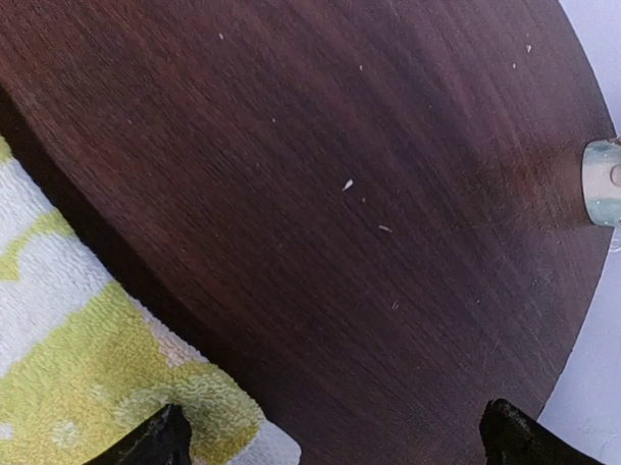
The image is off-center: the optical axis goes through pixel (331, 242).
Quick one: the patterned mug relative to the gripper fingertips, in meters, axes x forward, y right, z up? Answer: (0.103, 0.215, 0.113)
